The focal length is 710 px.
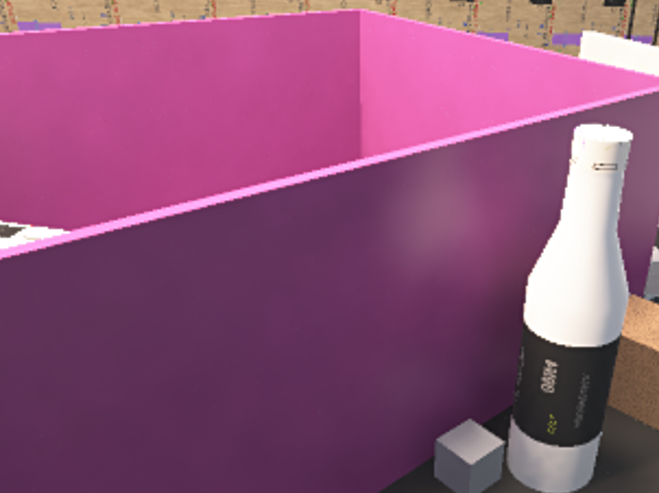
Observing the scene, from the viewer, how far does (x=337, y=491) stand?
418 mm

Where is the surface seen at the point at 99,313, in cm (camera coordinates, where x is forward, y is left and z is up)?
(28.9, 8.5, -2.6)

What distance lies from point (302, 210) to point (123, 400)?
0.110 meters

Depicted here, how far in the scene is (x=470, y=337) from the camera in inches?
17.68

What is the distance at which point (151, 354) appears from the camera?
309mm

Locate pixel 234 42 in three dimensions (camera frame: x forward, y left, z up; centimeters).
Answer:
(72.7, 8.5, 19.4)

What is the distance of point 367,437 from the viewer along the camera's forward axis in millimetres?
418

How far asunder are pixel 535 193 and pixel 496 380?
140 mm

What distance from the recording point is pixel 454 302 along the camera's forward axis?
42.6 centimetres

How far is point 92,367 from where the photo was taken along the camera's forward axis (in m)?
0.295

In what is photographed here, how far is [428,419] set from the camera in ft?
1.483

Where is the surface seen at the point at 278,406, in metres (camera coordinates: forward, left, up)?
(0.364, 0.024, -0.082)

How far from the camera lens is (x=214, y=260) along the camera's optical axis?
1.025ft

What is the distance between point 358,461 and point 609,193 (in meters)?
0.215

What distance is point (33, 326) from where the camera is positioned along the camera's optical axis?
0.276m
